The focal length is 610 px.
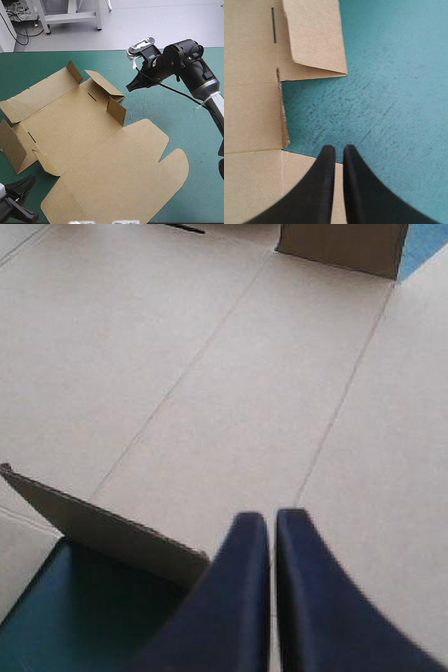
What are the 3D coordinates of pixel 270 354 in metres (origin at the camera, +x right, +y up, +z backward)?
(0.030, 0.061, -0.397)

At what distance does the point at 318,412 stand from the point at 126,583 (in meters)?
0.148

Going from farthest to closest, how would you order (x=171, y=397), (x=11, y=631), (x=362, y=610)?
(x=171, y=397), (x=11, y=631), (x=362, y=610)

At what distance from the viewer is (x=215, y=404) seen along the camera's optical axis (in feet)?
1.212

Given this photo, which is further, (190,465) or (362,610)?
(190,465)

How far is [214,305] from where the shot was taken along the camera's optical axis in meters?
0.429

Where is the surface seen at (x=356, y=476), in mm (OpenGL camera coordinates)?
(73, -16, -335)

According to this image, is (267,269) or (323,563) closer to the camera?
(323,563)

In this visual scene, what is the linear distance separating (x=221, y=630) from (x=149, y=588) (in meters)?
0.224

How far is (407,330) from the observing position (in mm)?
412

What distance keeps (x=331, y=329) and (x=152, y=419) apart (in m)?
0.142

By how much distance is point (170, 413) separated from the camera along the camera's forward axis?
365 mm

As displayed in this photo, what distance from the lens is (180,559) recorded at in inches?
10.03

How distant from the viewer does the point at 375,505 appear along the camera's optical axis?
12.72 inches

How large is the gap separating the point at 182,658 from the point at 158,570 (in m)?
0.218

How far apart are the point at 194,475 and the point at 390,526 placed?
0.107 meters

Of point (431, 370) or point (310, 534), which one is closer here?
point (310, 534)

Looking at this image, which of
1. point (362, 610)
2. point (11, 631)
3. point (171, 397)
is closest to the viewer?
point (362, 610)

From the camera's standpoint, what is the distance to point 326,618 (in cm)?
8.0

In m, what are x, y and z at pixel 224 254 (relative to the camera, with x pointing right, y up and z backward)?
(0.000, 0.151, -0.469)

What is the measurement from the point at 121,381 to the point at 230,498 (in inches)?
4.34

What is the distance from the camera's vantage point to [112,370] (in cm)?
38.9

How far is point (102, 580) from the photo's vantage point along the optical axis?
11.79 inches
